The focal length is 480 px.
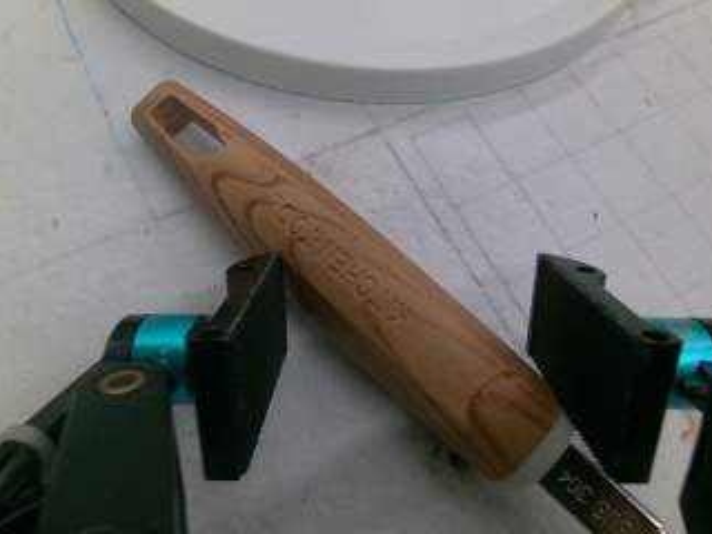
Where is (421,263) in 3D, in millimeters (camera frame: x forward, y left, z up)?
(119, -16, 1)

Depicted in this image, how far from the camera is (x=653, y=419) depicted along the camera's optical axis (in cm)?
6.4

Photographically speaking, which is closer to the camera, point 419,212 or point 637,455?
point 637,455

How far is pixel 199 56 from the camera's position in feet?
0.446

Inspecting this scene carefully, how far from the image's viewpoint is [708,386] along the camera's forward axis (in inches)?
2.67

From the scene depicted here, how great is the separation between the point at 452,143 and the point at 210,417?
0.098 m

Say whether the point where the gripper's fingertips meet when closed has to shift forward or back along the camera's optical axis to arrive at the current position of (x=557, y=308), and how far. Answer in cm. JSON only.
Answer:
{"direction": "back", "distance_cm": 3.0}

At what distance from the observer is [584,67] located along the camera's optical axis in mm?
149

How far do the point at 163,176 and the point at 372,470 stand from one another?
0.284ft

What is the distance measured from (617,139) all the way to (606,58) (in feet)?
0.103

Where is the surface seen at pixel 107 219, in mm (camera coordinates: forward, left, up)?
(117, 60, 12)

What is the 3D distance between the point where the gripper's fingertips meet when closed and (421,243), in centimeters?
1.6

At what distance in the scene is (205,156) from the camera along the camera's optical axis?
11.6cm

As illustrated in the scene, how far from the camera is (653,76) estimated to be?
15.0 centimetres

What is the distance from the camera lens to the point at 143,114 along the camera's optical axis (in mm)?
121

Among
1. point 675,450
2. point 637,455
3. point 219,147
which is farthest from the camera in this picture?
point 219,147

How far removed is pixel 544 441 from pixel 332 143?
0.291ft

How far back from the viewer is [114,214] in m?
0.118

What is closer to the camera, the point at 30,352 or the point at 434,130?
the point at 30,352

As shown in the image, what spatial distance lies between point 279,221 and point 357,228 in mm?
17

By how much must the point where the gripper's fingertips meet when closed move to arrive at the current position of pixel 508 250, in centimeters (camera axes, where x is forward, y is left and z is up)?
(0.9, -2.8, 1.2)

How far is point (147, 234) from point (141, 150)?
0.025 meters

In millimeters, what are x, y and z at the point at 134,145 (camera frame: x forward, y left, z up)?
(125, 57, 31)

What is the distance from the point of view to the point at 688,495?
6.5 centimetres

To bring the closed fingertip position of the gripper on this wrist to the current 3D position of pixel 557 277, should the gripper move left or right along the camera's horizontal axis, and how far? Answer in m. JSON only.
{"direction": "right", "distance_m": 0.024}

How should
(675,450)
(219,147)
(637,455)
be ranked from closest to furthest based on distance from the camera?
(637,455)
(675,450)
(219,147)

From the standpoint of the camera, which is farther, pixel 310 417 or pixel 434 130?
pixel 434 130
